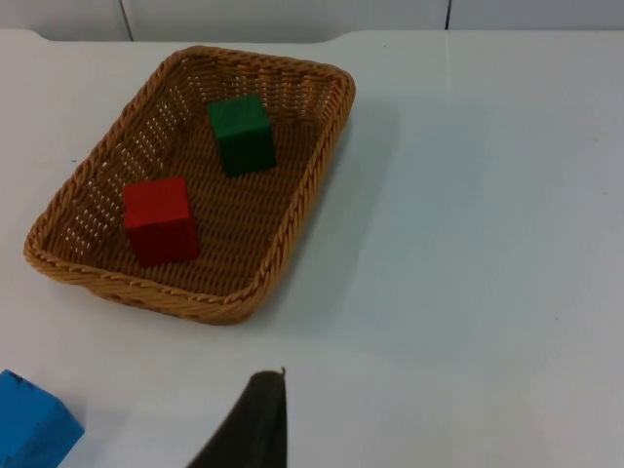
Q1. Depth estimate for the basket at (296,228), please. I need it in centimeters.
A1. The basket at (296,228) sits about 44 cm away.

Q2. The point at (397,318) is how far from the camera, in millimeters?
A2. It's about 462 mm away.

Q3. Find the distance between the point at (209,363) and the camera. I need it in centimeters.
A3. I'd say 45 cm.

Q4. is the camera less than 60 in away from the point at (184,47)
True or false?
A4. True

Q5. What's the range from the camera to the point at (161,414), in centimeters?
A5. That's 42 cm.

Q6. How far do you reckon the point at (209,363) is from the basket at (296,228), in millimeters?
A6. Approximately 120 mm.

